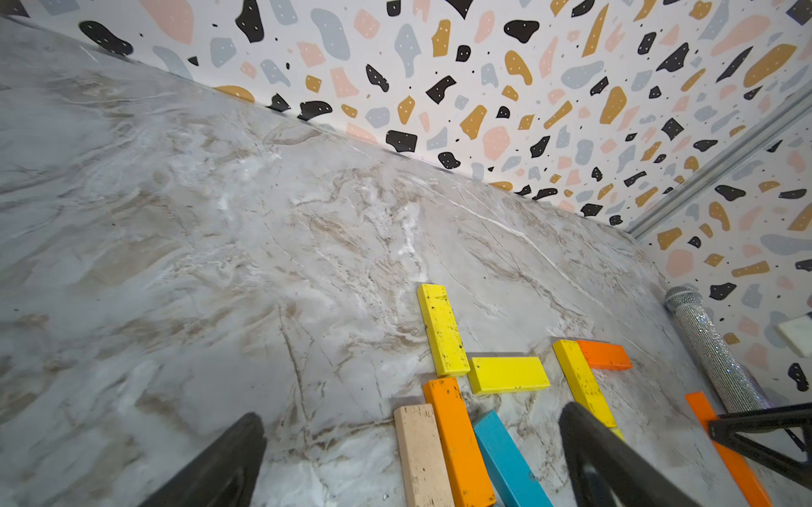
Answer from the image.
> I need the distance from the fingertips to the orange plank at pixel 472,490. Report lengths in inches. Just the number.
6.2
> Relative to my fingertips, how far to the side is the slanted yellow plank at pixel 585,388? Report lengths in inches. Just the number. Count right as positive.
7.9
> How far forward must the end effector still travel before its fingertips draw level with the slanted yellow plank at pixel 585,388? Report lengths in inches. Just the number.
6.1
